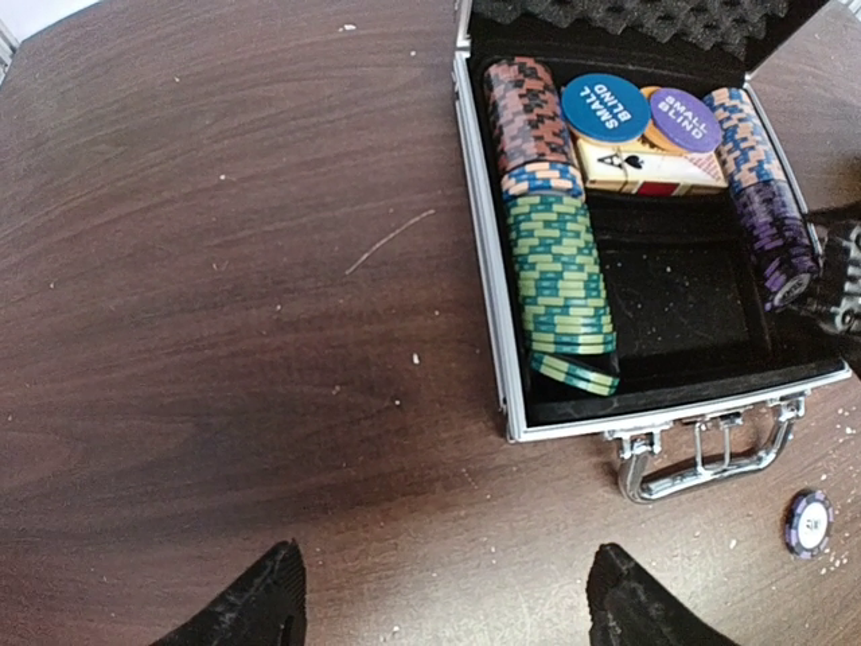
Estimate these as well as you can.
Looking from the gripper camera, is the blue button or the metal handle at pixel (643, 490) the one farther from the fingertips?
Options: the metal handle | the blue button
the blue button
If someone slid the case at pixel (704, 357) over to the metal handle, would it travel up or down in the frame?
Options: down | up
down
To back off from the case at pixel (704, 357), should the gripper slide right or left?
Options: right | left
left
